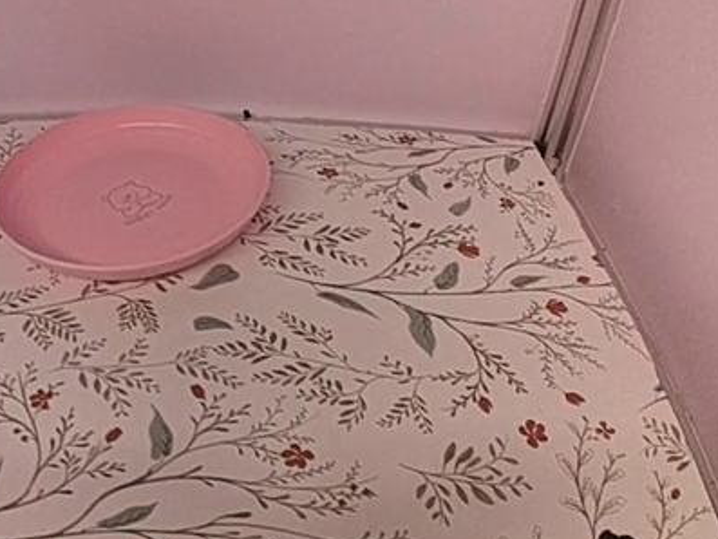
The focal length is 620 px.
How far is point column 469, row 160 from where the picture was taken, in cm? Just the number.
51.8
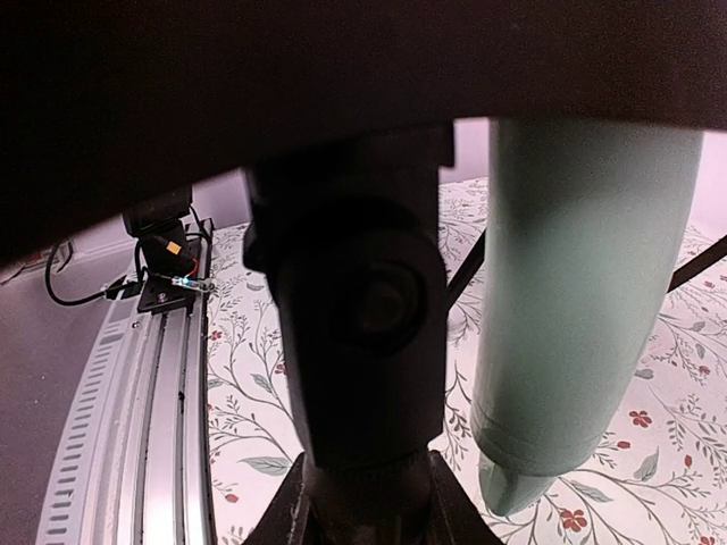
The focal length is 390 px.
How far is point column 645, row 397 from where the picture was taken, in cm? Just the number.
22.0
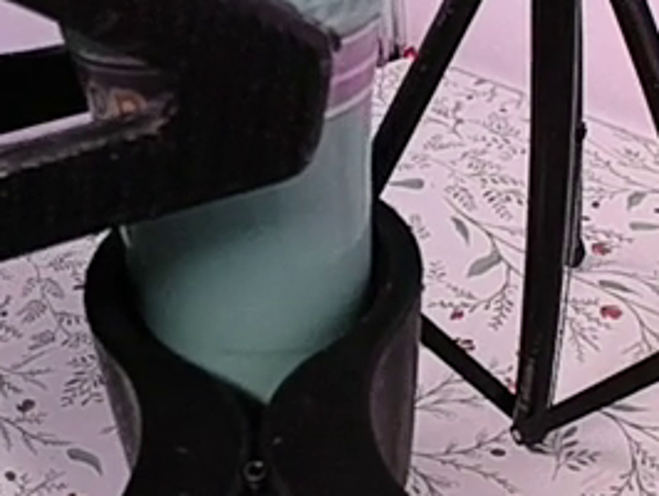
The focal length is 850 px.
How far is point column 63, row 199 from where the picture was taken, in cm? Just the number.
7.7
